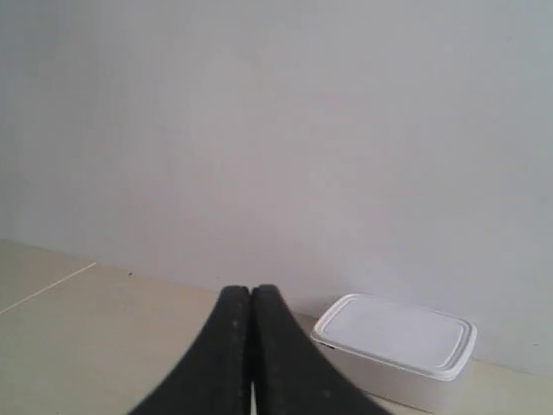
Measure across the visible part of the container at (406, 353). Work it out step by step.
Physical size ≈ 18.8 cm
Opposite edges: (316, 324), (465, 372)
Size in the image = √((465 − 316)² + (372 − 324)²) = 157 px
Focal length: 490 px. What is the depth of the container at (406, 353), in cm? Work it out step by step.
Distance from the camera = focal length × physical size / size in the image = 490 × 18.8 / 157 = 58.7 cm
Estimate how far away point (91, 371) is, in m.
0.626
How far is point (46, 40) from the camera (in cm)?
79.1
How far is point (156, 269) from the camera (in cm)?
86.2
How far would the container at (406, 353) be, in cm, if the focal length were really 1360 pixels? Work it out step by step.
Distance from the camera = focal length × physical size / size in the image = 1360 × 18.8 / 157 = 162.9 cm
